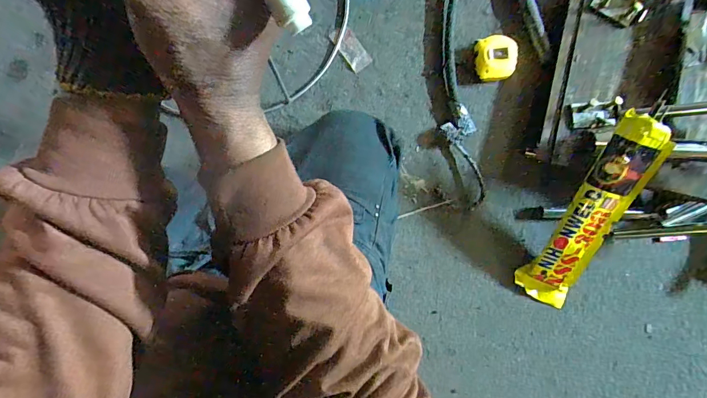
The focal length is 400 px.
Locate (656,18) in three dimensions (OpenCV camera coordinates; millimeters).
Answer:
(478, -284, 626)

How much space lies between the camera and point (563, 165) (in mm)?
642

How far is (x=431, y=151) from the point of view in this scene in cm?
67.5

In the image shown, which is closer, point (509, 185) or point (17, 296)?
point (17, 296)

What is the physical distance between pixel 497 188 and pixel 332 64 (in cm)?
35.1

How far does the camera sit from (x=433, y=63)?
68.4 cm

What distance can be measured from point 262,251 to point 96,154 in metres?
0.10

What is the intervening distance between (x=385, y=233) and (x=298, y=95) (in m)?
0.31

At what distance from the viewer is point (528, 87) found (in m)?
0.68

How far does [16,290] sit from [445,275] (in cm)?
57.9

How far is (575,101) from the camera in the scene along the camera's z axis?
634 mm

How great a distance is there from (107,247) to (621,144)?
0.60 metres

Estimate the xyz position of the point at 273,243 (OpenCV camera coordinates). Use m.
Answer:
(-0.042, 0.024, 0.210)

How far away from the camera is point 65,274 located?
0.20 metres

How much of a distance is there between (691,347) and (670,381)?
6.9cm

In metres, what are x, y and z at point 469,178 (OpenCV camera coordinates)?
(0.194, -0.034, 0.664)

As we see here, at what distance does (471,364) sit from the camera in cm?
66.5

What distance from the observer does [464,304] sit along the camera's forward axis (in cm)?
67.2

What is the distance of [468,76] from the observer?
2.252 feet

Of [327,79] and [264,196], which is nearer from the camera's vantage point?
[264,196]
